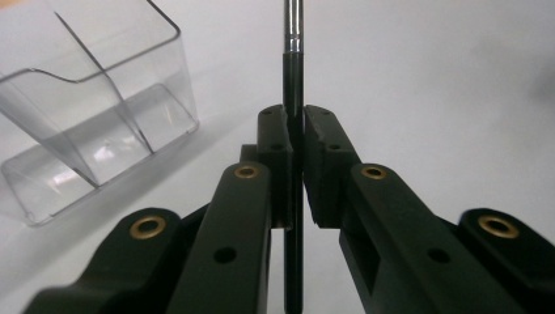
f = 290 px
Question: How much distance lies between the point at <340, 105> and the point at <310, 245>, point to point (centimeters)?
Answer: 12.4 centimeters

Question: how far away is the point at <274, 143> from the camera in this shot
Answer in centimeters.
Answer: 8.4 centimeters

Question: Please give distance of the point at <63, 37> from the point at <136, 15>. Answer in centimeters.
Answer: 8.9 centimeters

